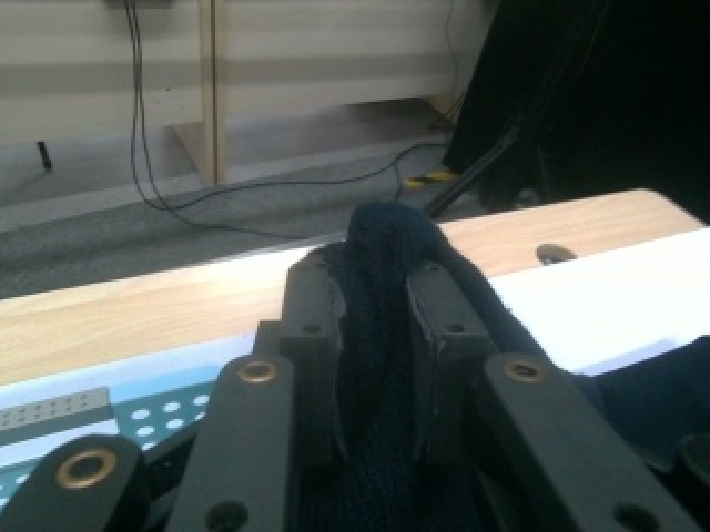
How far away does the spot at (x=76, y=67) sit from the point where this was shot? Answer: 110.9 cm
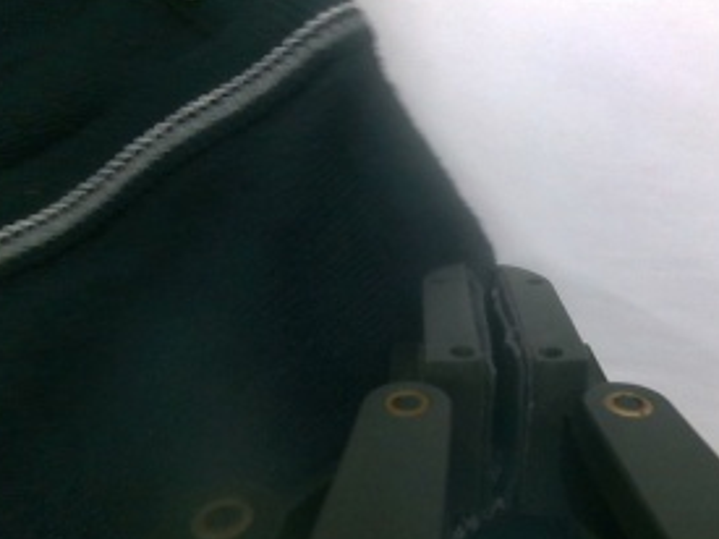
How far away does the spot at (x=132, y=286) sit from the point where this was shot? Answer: 10.6 cm
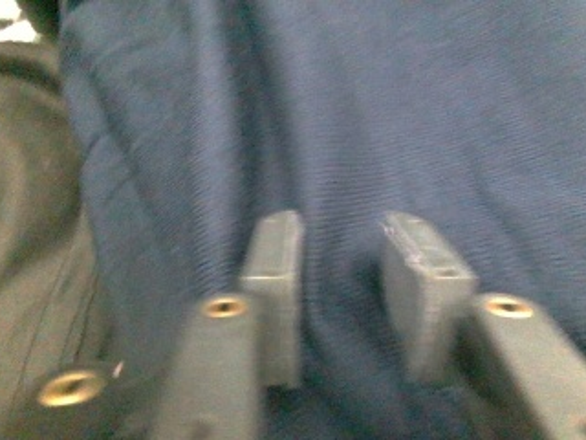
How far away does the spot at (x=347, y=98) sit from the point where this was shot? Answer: 13.6 cm
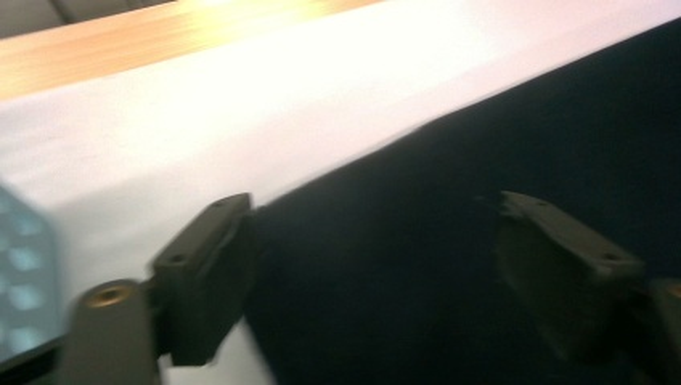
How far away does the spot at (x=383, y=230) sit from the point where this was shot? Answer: 15.6 cm
